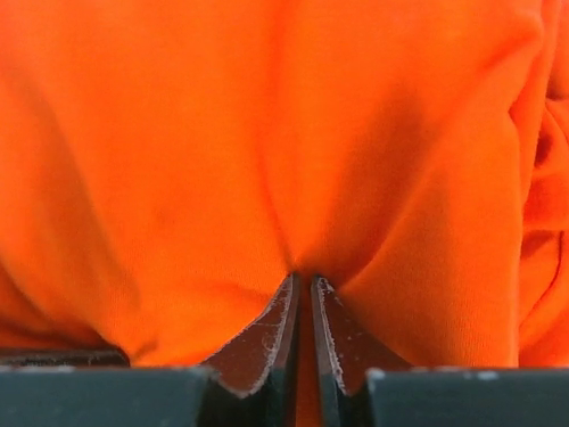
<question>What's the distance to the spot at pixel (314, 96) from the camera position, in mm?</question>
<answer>about 126 mm</answer>
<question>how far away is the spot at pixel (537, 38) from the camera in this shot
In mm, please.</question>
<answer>about 107 mm</answer>
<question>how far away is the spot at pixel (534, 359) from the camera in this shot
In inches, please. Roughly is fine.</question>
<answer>about 5 in</answer>
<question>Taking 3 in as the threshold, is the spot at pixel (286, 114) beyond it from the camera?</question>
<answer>yes</answer>
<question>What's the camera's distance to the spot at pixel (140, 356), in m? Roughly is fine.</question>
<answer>about 0.16 m</answer>
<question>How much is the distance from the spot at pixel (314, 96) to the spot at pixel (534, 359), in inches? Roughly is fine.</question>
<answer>about 4 in</answer>
